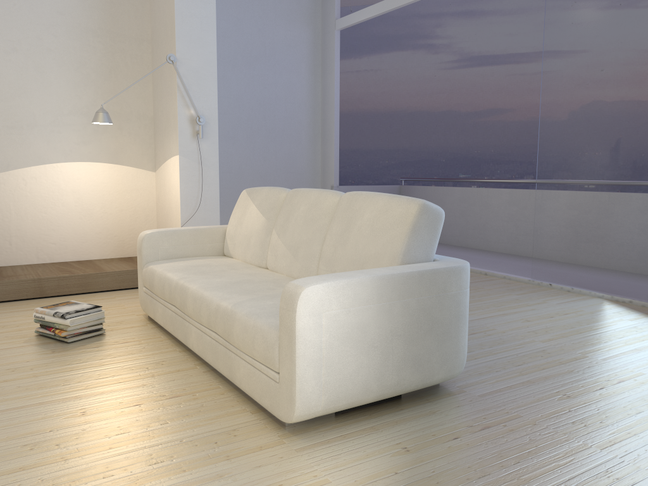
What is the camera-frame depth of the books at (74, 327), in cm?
328.9
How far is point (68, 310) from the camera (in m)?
3.27
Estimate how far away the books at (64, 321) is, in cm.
328.5
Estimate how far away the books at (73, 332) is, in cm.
329.9
